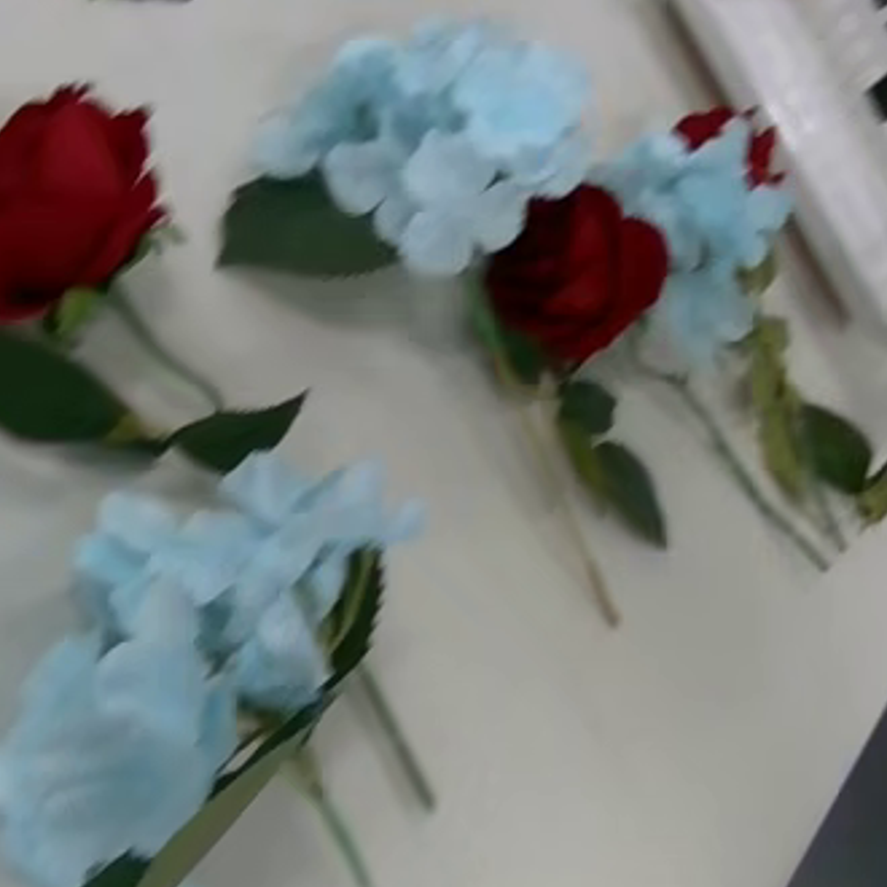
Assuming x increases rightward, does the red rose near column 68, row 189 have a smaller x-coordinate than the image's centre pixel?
yes
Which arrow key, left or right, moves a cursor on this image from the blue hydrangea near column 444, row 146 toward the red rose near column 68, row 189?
left
